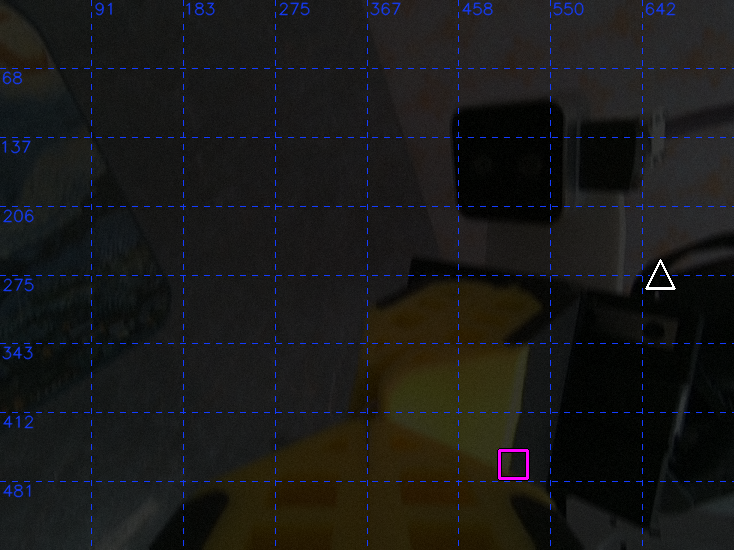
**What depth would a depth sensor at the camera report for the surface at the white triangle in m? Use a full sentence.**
The surface at the white triangle lies at roughly 0.20m from the camera.

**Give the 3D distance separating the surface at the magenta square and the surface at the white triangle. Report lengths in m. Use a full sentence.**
Measured point to point, the surface at the magenta square and the surface at the white triangle are 0.14m apart.

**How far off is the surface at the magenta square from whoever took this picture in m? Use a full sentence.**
Measured from the camera, the surface at the magenta square is 0.11m away.

